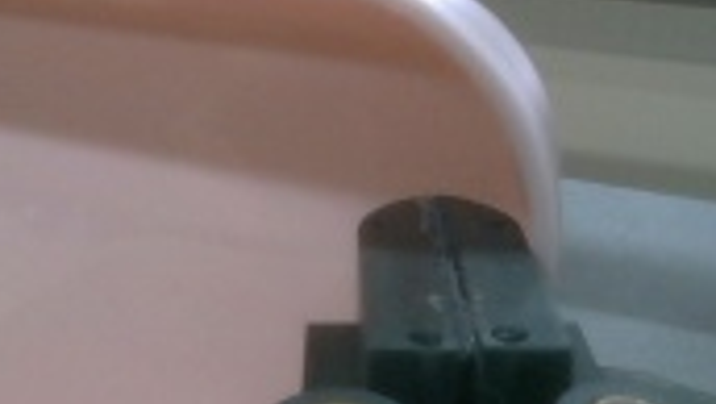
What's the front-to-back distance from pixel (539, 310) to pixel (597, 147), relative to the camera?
146 centimetres
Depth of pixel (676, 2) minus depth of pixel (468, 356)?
133 centimetres
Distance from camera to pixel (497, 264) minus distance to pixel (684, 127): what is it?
-138 centimetres
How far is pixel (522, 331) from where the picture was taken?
8 centimetres
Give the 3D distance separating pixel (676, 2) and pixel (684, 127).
20 centimetres
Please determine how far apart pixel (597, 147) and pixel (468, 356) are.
152 centimetres
